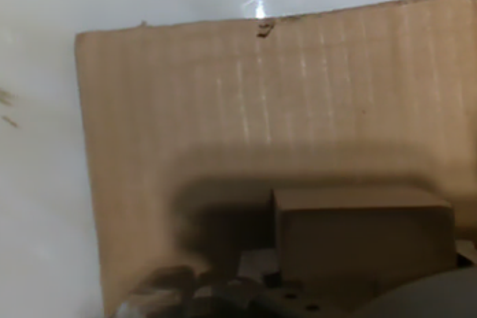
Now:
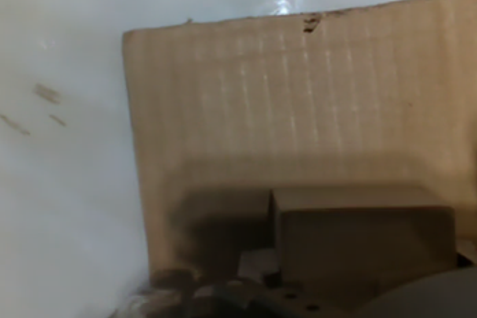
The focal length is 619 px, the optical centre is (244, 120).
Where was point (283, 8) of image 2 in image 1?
[244, 11]
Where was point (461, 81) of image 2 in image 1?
[415, 89]
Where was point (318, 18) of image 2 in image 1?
[272, 23]
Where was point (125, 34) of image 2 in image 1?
[78, 36]
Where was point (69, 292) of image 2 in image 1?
[19, 295]
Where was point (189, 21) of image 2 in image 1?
[143, 24]
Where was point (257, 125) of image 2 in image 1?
[209, 130]
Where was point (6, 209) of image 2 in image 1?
out of view
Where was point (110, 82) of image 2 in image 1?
[63, 84]
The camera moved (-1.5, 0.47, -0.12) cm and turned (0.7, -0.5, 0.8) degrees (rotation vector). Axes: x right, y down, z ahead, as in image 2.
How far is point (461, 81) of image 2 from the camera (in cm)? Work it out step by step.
Same point in image 1: (415, 89)
Lens distortion: small
Corrected for the turn = (415, 89) rotated by (-0.7, 0.5, -0.8) degrees = (420, 94)
Shift in x = 420 - 461 = -41 px
Pixels from centre = 420 - 244 = 176 px
Depth = (focal length · move right - pixels from centre · move ahead) / shift = (619 · (-1.5) - 176 · (-0.12)) / (-41) = (-928.5 - (-21.12)) / (-41) = -907.38 / (-41) = 22.1 cm
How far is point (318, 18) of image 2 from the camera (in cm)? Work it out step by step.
Same point in image 1: (272, 23)
Lens distortion: small
Corrected for the turn = (272, 23) rotated by (-0.7, 0.5, -0.8) degrees = (276, 30)
Shift in x = 276 - 318 = -42 px
Pixels from centre = 276 - 244 = 32 px
Depth = (focal length · move right - pixels from centre · move ahead) / shift = (619 · (-1.5) - 32 · (-0.12)) / (-42) = (-928.5 - (-3.84)) / (-42) = -924.66 / (-42) = 22.0 cm
